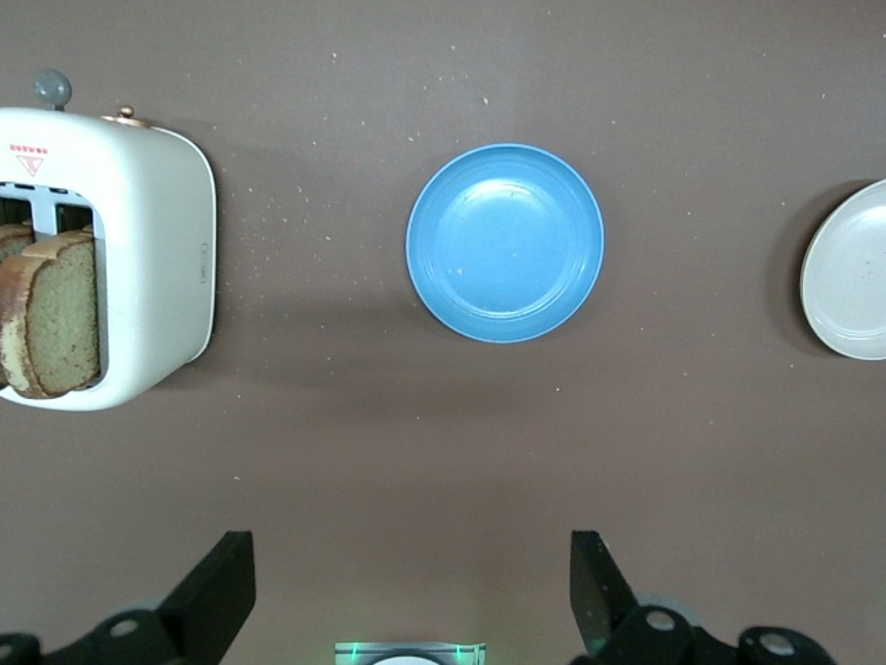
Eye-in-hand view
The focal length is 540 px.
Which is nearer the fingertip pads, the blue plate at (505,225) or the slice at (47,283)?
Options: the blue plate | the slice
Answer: the slice
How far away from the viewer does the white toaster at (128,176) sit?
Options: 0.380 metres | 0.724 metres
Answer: 0.380 metres
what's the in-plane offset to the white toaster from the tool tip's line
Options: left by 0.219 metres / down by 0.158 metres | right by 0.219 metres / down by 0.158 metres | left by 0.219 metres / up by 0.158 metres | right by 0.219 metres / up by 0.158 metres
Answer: left by 0.219 metres / up by 0.158 metres
